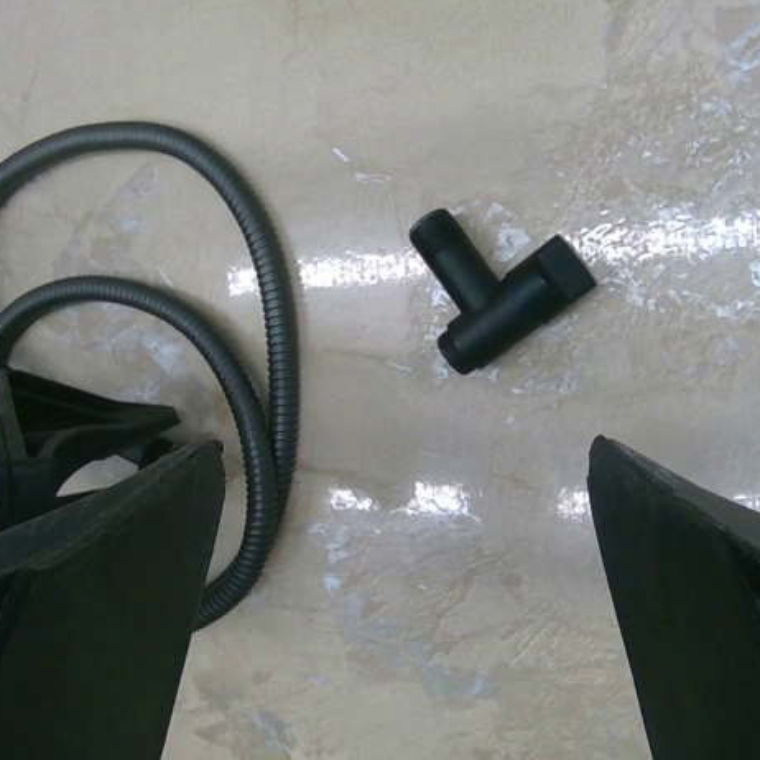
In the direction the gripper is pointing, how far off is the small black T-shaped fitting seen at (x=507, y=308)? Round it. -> 10 cm
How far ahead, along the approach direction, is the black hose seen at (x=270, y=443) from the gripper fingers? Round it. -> 9 cm
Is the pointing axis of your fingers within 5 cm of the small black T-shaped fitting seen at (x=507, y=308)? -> no
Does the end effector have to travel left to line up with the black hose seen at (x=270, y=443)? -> yes
